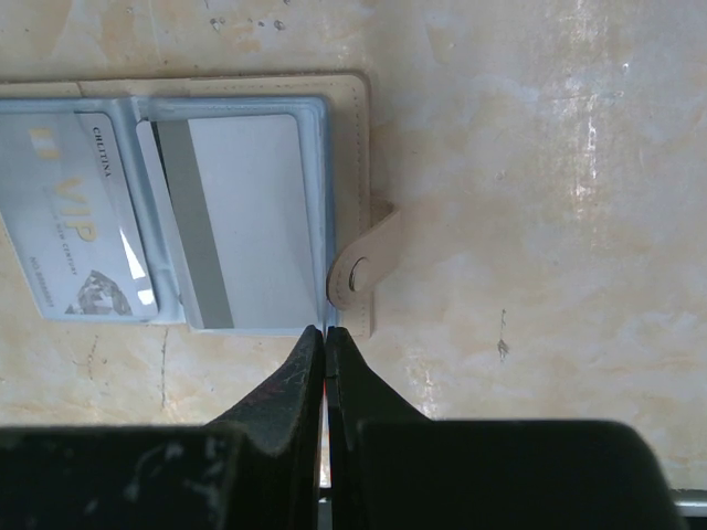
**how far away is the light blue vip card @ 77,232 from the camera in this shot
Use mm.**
184

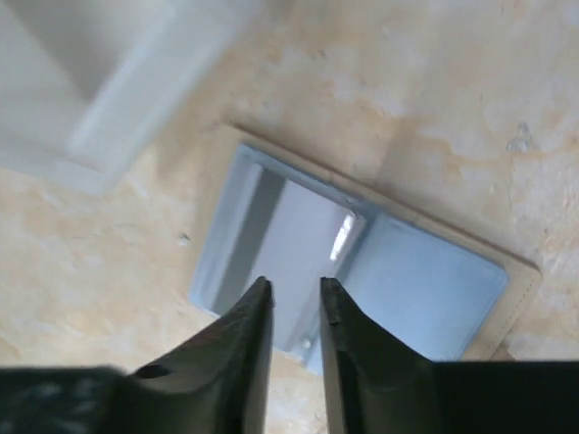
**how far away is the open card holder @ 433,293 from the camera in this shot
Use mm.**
192

